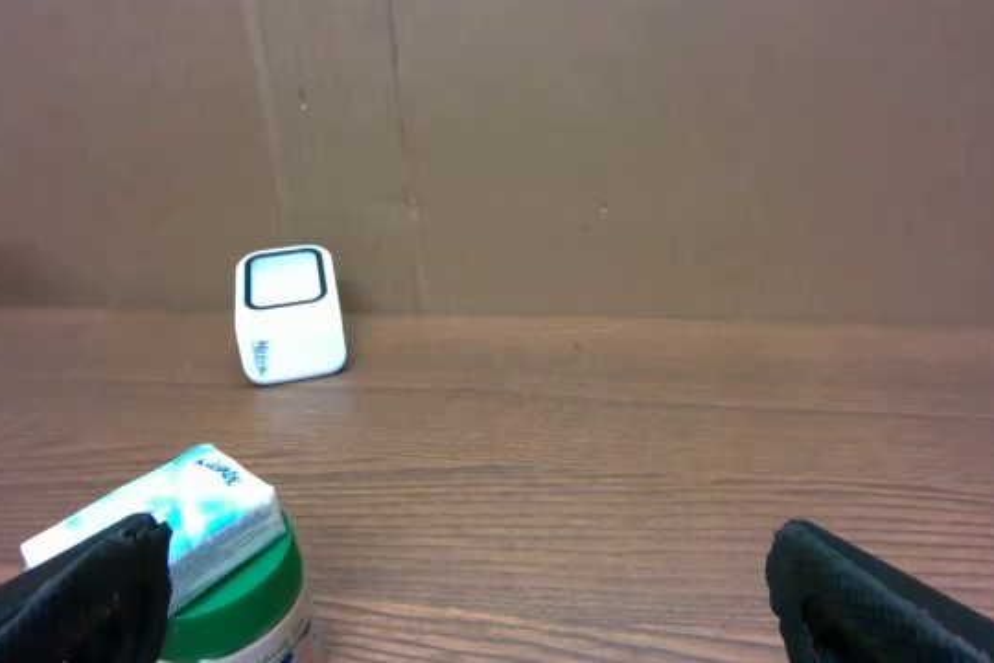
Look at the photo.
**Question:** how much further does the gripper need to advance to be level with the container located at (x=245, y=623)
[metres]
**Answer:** 0.083 metres

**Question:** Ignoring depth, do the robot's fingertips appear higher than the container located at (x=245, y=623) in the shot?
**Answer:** yes

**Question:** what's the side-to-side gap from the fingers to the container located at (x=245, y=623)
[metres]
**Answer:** 0.090 metres to the left

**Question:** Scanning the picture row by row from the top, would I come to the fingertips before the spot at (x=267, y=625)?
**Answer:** yes

